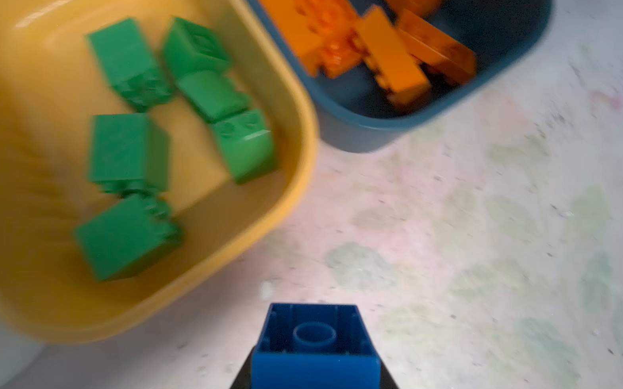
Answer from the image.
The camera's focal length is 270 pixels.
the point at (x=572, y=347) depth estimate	18.4 centimetres
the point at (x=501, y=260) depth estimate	19.1 centimetres
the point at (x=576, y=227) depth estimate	19.9 centimetres
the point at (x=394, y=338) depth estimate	17.7 centimetres
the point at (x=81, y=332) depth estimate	10.6 centimetres
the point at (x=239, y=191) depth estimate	18.3 centimetres
